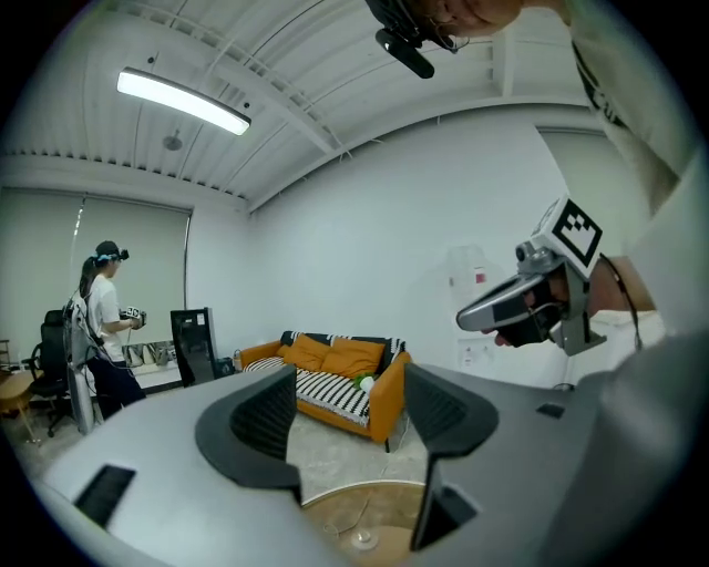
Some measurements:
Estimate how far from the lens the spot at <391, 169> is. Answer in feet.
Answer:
5.1 feet.
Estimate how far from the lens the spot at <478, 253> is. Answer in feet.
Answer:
3.3 feet.
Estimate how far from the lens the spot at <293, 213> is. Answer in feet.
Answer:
7.5 feet.
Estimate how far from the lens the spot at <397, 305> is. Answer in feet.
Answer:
5.0 feet.
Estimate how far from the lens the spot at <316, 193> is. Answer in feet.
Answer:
6.7 feet.
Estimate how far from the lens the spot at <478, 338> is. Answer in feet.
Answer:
3.0 feet.
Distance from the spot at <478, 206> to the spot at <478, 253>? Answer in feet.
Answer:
1.7 feet.
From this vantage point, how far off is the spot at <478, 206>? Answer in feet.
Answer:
3.8 feet.
